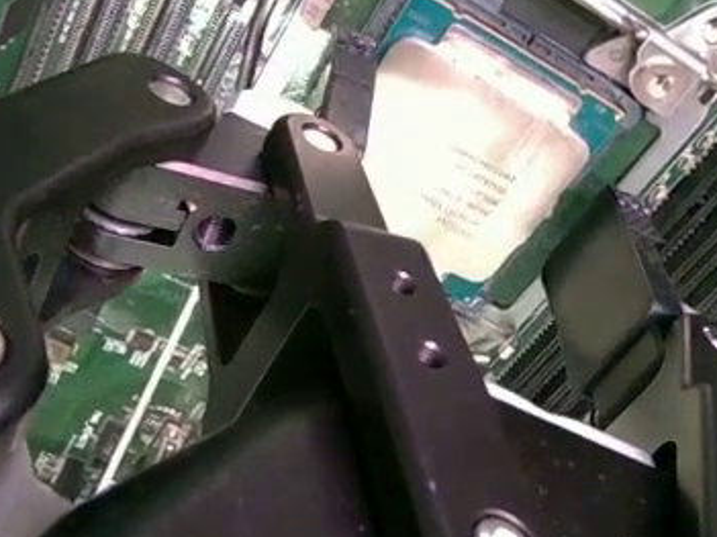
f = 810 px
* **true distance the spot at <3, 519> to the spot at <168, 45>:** 102 millimetres.
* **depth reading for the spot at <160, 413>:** 208 millimetres.
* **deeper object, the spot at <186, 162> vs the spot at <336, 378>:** The spot at <186, 162>.
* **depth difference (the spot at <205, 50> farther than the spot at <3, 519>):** 83 millimetres.
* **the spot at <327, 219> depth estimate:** 93 millimetres.
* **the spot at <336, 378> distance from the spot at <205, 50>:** 86 millimetres.
